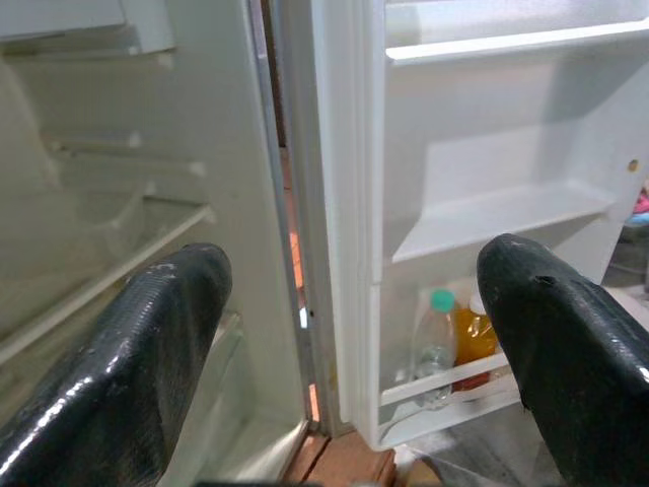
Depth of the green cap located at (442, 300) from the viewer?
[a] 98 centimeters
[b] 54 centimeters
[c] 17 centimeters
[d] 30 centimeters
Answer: [b] 54 centimeters
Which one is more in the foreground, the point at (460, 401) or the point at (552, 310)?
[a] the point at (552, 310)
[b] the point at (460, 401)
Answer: [a] the point at (552, 310)
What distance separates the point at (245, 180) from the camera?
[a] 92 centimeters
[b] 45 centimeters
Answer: [b] 45 centimeters
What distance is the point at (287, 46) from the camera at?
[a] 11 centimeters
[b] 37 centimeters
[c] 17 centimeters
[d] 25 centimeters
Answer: [b] 37 centimeters
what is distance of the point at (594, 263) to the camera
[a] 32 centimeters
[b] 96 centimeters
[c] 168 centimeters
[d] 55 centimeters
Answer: [d] 55 centimeters
